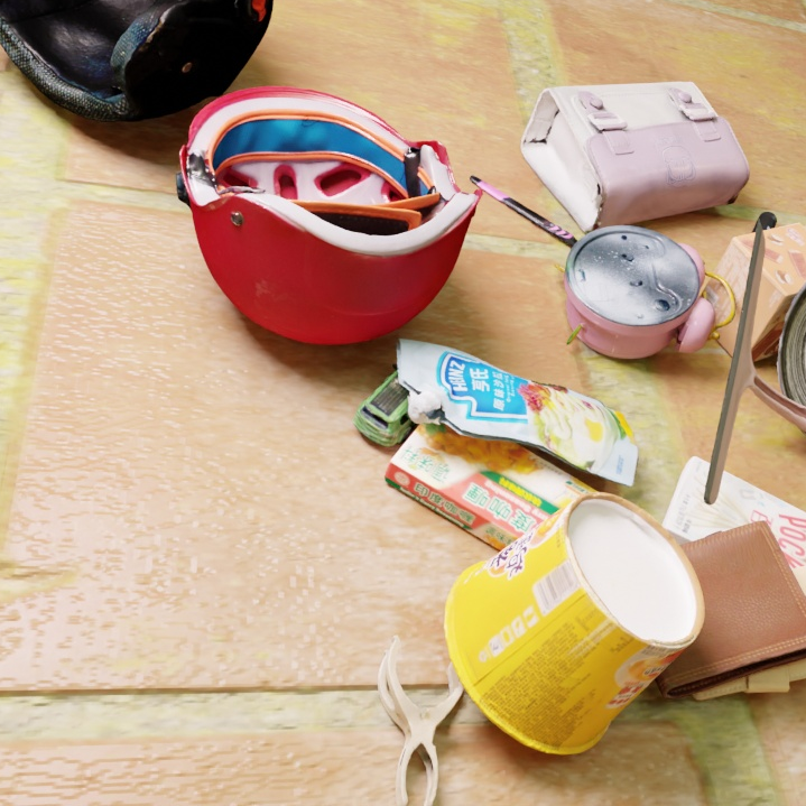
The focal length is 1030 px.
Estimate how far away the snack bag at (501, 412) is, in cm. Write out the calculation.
Opposite edges: (397, 375), (638, 449)
True span: about 19.0 cm
Span in the image = sqrt((638 - 397)^2 + (449 - 375)^2) = 252 px
Distance from the camera = focal length * true span / span in the image = 1030 * 19.0 / 252 = 77.7 cm
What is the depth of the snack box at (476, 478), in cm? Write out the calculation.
Opposite edges: (385, 473), (592, 489)
True span: about 15.2 cm
Span in the image = sqrt((592 - 385)^2 + (489 - 473)^2) = 208 px
Distance from the camera = focal length * true span / span in the image = 1030 * 15.2 / 208 = 75.3 cm
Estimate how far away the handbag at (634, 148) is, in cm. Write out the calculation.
Opposite edges: (528, 164), (734, 132)
True span: about 21.1 cm
Span in the image = sqrt((734 - 528)^2 + (164 - 132)^2) = 208 px
Distance from the camera = focal length * true span / span in the image = 1030 * 21.1 / 208 = 104.5 cm
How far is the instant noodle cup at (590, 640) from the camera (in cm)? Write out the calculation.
Opposite edges: (665, 529), (485, 716)
True span: about 16.0 cm
Span in the image = sqrt((665 - 485)^2 + (716 - 529)^2) = 260 px
Distance from the camera = focal length * true span / span in the image = 1030 * 16.0 / 260 = 63.4 cm
